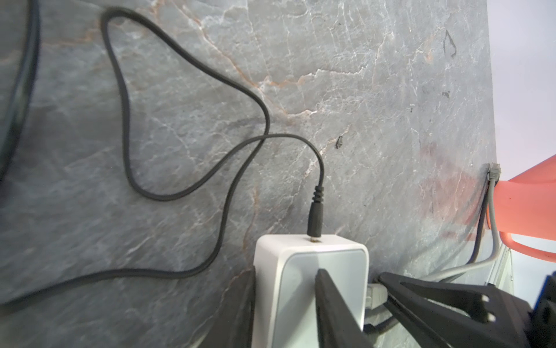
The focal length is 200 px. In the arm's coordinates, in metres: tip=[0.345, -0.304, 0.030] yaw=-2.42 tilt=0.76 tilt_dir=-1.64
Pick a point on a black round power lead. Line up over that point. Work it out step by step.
Black round power lead: at (315, 217)
Going straight down, the gripper lands at: (280, 284)
Error right in the image ~ 0.023 m
Error up in the image ~ 0.028 m
Image right, in the arm's axes = (cos(yaw), sin(yaw)) = (cos(-2.42), sin(-2.42)) = (-0.751, -0.661)
Image up, in the arm's axes = (-sin(yaw), cos(yaw)) = (0.661, -0.751)
Move = error right * image right + error up * image up = 0.023 * (-0.751, -0.661) + 0.028 * (0.661, -0.751) = (0.001, -0.036) m
New position = tip + move = (0.345, -0.304) + (0.001, -0.036) = (0.346, -0.340) m
Length of the move = sqrt(0.001**2 + (-0.036)**2) = 0.036 m
Lined up before moving (within 0.02 m)? 0.036 >= 0.02, so no
